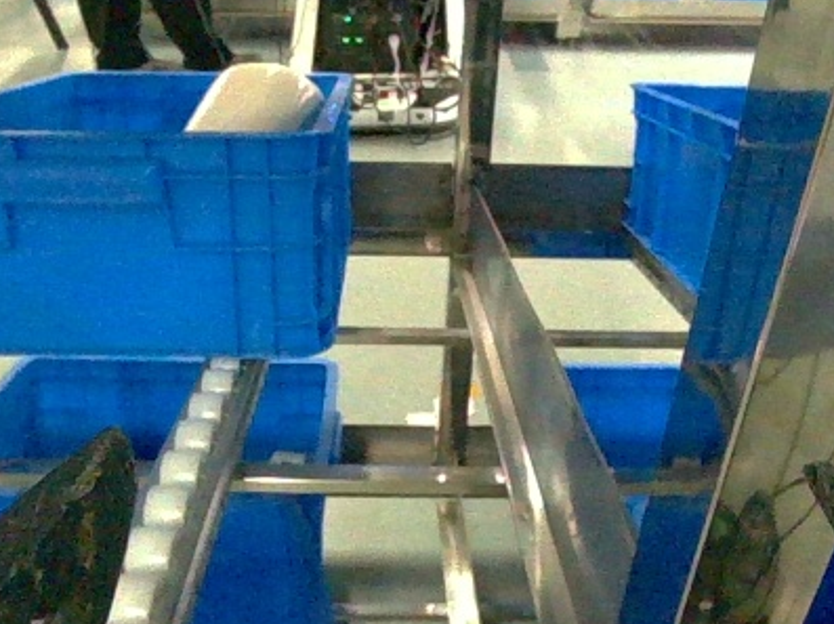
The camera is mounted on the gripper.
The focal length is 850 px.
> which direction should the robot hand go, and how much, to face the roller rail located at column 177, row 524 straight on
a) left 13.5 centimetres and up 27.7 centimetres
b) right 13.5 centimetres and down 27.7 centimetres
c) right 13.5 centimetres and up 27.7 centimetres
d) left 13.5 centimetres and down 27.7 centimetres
d
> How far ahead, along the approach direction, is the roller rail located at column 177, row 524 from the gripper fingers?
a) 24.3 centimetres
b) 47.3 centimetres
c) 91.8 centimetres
a
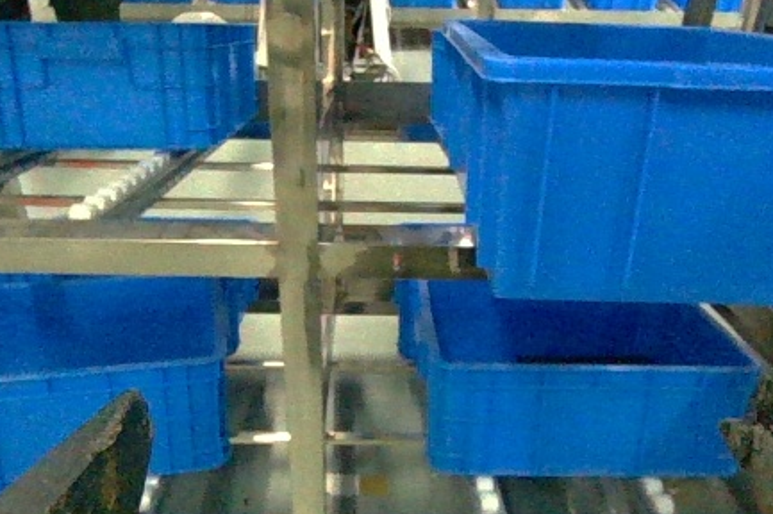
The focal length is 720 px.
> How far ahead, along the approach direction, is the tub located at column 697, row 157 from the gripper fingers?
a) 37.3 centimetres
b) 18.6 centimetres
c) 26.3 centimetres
a
